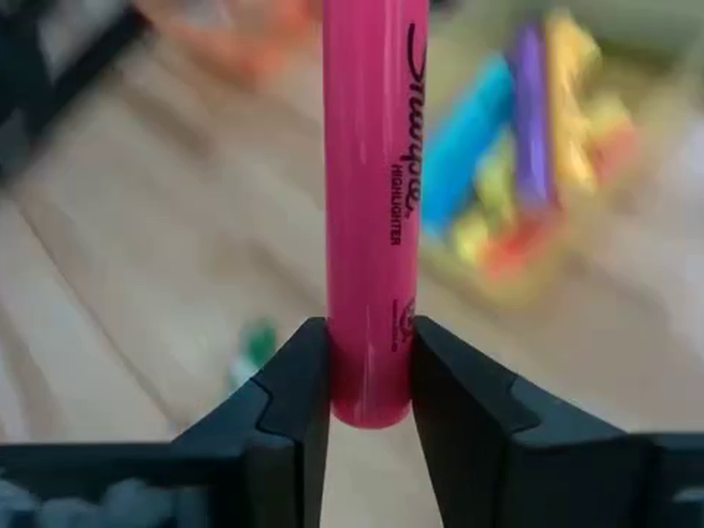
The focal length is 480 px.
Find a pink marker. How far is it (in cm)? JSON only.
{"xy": [374, 28], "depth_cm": 7.9}
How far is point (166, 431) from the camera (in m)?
0.28
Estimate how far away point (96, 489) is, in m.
0.03
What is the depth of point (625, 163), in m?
0.24
